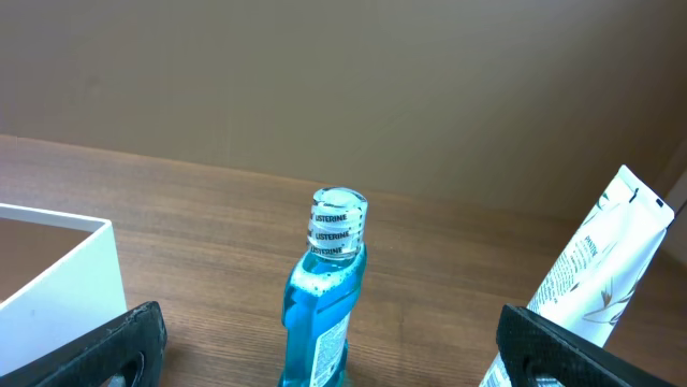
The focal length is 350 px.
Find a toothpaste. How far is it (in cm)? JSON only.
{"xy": [587, 288], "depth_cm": 18.5}
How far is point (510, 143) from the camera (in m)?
0.588
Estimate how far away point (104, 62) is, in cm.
56.4
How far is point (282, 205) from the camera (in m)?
0.539
